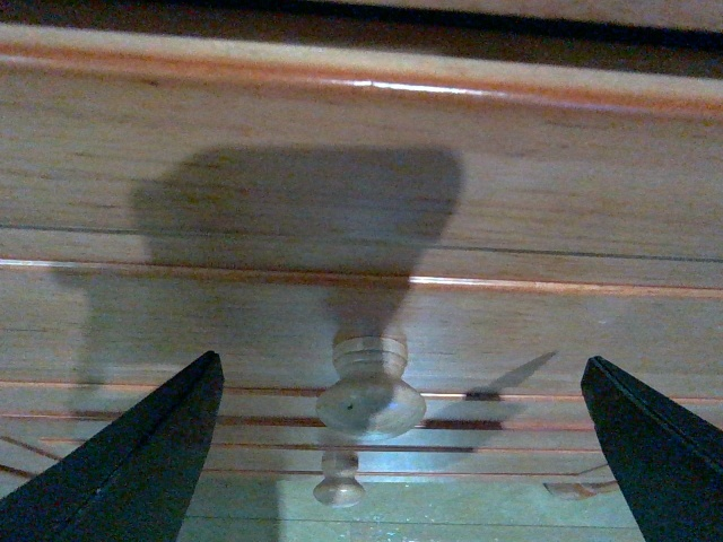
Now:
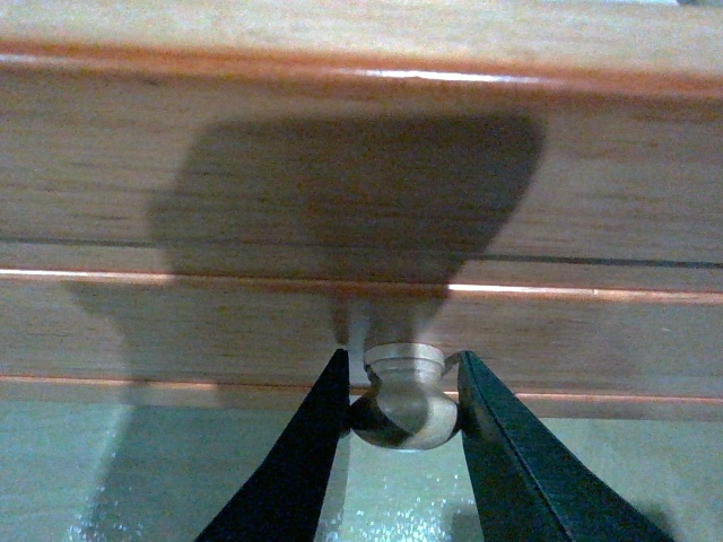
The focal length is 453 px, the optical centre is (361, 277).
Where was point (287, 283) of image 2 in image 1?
moved
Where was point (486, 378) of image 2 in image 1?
on the gripper
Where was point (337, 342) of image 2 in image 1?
moved
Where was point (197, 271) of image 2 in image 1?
moved
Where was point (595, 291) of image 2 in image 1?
moved
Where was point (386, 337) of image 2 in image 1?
moved
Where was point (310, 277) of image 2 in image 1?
moved
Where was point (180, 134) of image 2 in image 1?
moved
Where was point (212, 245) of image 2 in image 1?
moved
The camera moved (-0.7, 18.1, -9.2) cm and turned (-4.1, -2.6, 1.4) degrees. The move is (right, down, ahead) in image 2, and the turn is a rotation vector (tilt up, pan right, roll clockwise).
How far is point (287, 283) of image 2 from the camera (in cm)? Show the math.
Same point in image 1: it moved, so can't triangulate
Depth by eye ~ 7.4 cm
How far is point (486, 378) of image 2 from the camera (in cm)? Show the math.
Same point in image 1: it moves with the camera, so can't triangulate
Depth by eye ~ 8.7 cm
